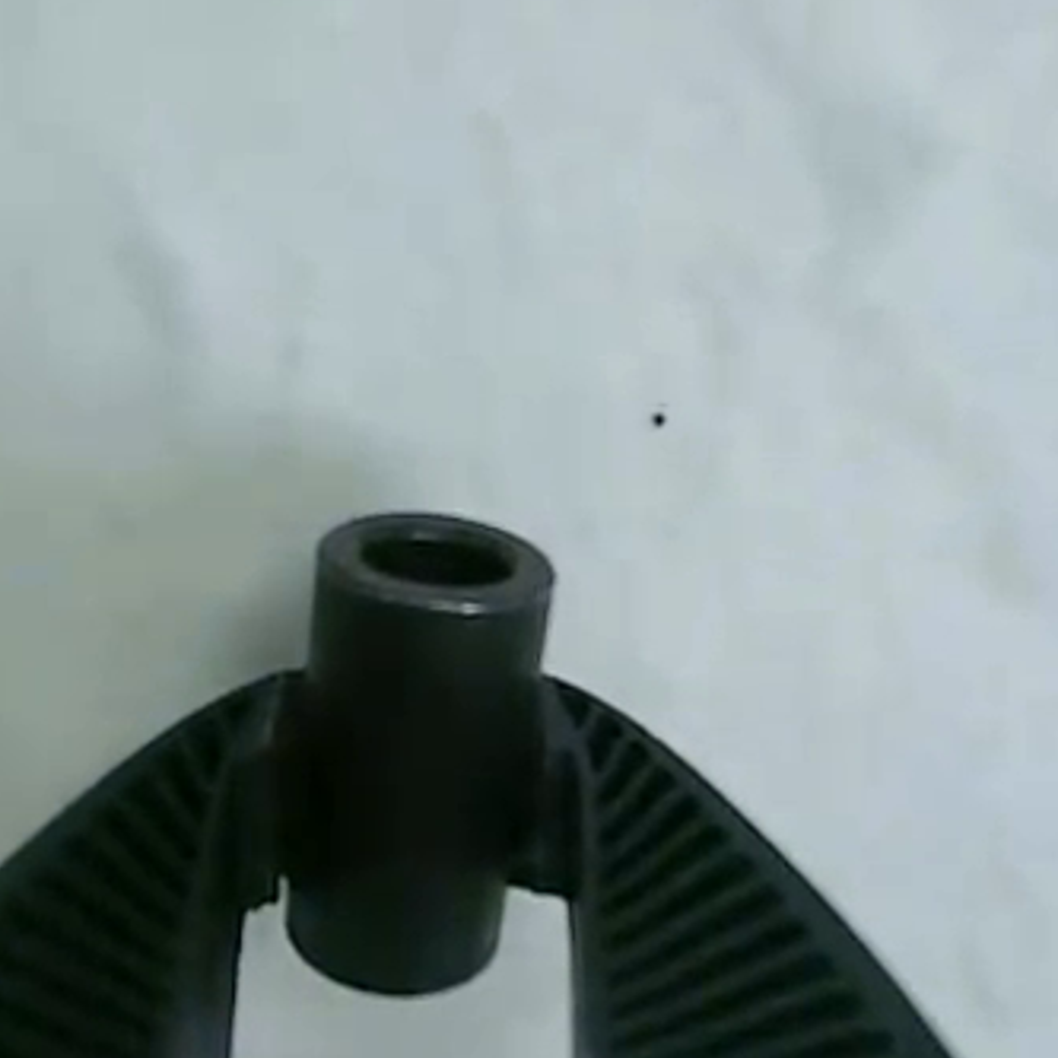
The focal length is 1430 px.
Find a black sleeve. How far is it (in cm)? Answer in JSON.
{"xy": [430, 624], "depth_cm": 11.0}
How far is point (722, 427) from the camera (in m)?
0.128
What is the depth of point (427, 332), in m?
0.126
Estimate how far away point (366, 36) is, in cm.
12.1
